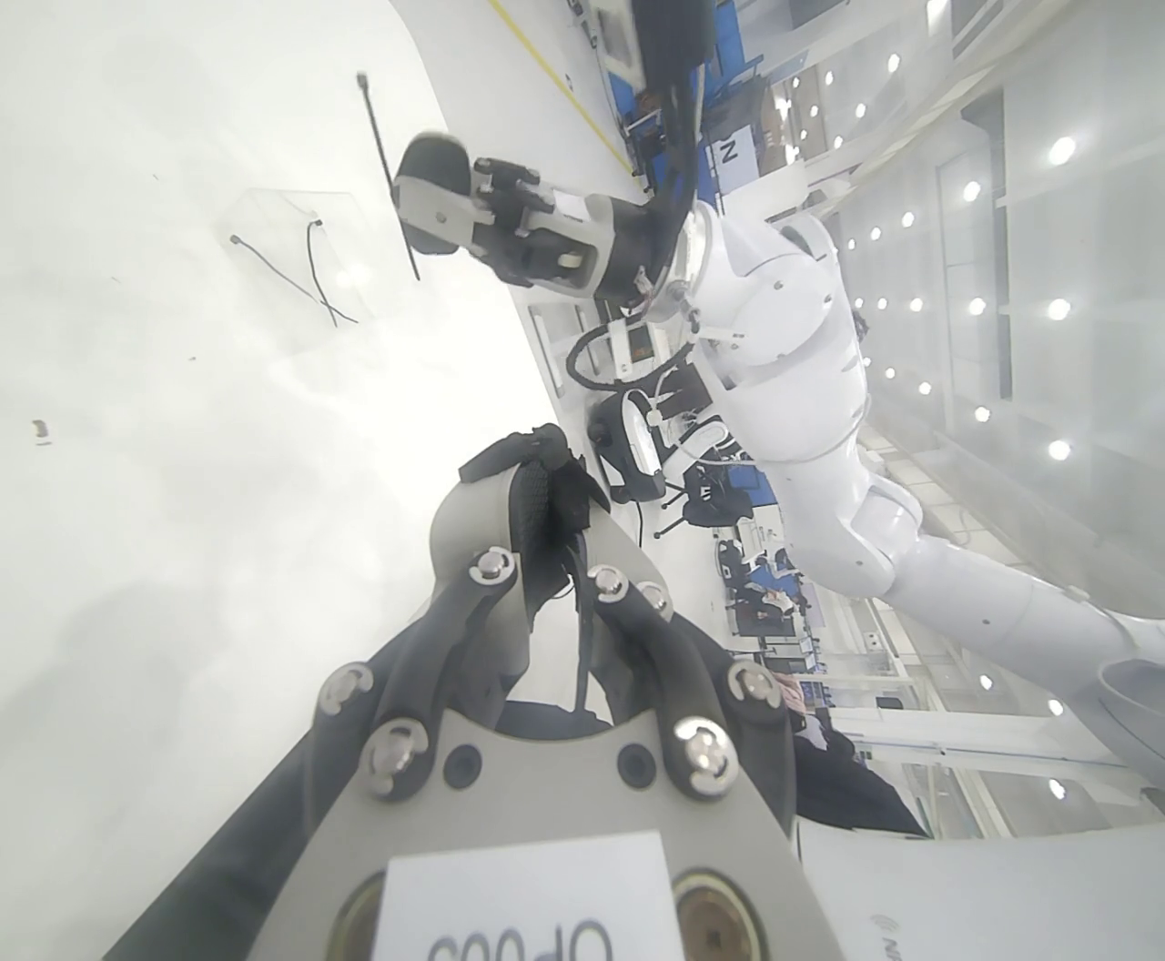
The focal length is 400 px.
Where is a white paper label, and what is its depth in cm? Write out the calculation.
Position in the image: (592, 899)
Edge pixels: (383, 896), (672, 896)
Size in the image = 672 - 383 = 289 px
Real size ≈ 3.3 cm
Distance from the camera = focal length * real size / size in the image = 400 * 3.3 / 289 = 4.6 cm
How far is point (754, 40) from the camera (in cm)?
428.2
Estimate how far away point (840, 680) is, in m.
4.652
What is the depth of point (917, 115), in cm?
478.5
